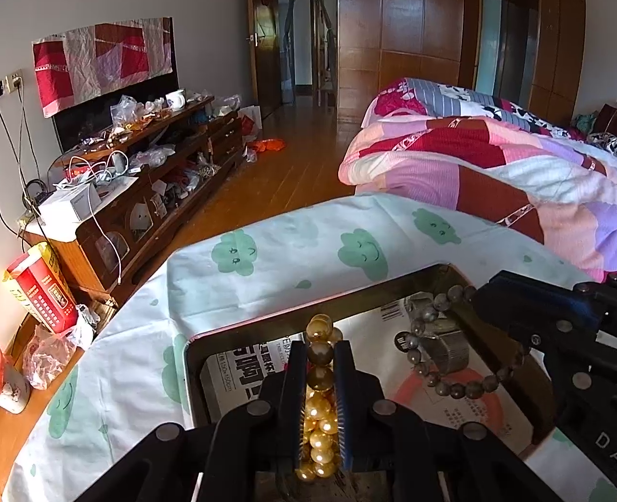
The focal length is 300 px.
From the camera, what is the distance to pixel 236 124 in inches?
70.67

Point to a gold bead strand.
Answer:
[320,415]

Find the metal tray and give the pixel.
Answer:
(195,374)

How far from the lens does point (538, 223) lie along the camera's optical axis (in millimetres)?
421

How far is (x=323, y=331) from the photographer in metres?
0.118

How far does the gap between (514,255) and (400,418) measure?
0.927ft

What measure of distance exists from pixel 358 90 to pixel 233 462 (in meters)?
3.093

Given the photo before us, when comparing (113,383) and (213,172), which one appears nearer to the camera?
(113,383)

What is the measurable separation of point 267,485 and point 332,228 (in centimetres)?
23.9

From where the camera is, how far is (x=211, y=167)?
1603mm

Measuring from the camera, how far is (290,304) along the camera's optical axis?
0.233 metres

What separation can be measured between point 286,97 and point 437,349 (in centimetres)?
422.4

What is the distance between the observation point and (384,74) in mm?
2442

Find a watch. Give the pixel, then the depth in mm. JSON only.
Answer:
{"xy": [451, 343], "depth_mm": 163}

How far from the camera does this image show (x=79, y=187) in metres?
0.752

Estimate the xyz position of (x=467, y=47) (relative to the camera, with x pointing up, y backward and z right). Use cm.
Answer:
(190.0, -195.0, 142.4)

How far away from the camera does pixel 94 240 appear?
826 mm

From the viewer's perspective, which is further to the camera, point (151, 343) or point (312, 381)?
point (151, 343)

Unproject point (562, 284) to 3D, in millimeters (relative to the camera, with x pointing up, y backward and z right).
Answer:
(-29, -224, 266)

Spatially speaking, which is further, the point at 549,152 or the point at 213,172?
the point at 213,172
